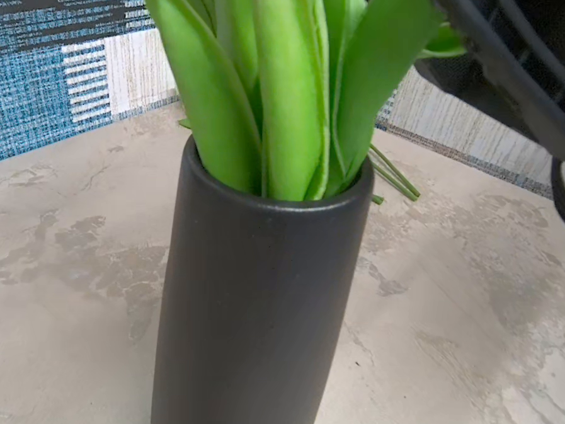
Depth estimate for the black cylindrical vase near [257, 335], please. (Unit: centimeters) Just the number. 15.9
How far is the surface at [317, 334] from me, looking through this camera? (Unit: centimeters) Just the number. 17.0
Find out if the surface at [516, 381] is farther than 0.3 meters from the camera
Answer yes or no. Yes.
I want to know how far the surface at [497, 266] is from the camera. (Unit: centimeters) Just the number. 50.2
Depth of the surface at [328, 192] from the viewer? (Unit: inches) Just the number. 6.1
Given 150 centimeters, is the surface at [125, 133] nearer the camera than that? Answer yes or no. Yes.
